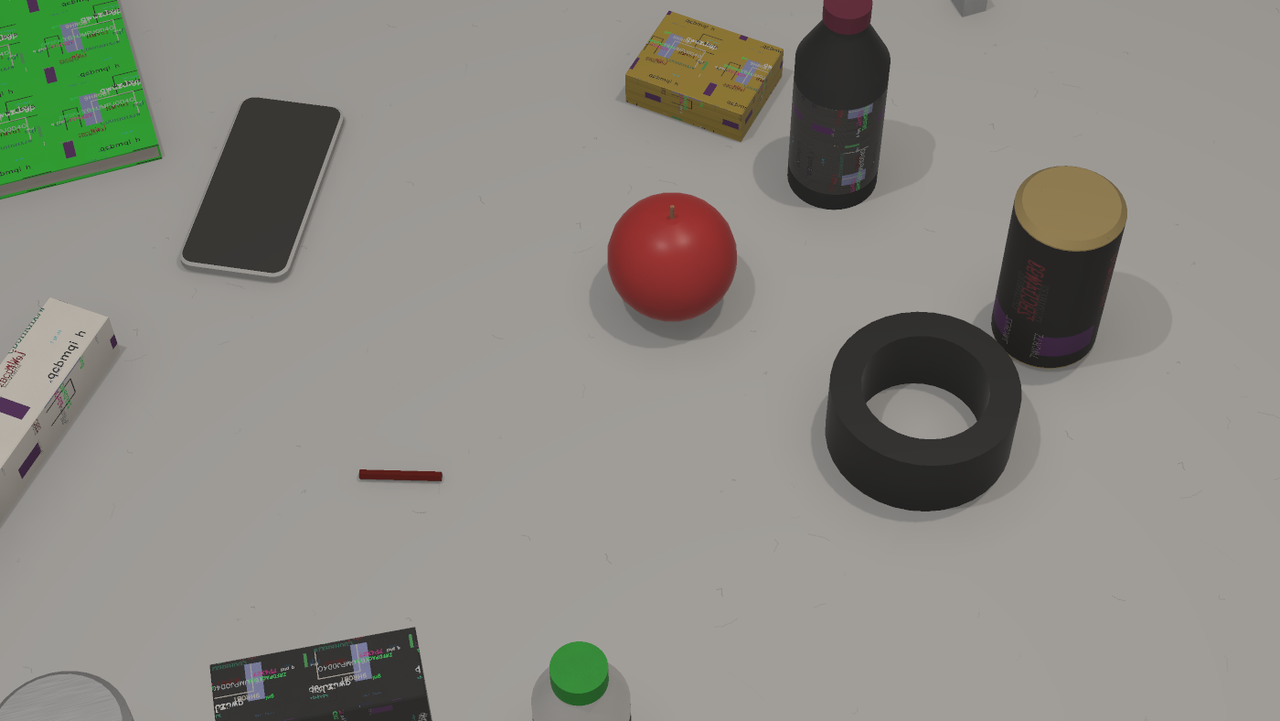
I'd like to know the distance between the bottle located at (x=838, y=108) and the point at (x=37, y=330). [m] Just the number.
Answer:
0.51
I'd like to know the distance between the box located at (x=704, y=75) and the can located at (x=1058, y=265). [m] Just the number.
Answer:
0.32
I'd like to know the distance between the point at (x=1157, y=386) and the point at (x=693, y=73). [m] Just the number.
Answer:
0.38
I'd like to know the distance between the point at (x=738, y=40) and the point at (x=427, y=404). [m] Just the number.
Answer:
0.35
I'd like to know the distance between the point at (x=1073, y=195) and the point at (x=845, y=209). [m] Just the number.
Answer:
0.20
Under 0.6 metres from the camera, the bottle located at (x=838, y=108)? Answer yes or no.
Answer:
no
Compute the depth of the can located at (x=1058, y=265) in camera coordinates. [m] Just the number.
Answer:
1.27
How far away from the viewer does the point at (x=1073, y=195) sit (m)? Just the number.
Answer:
1.27
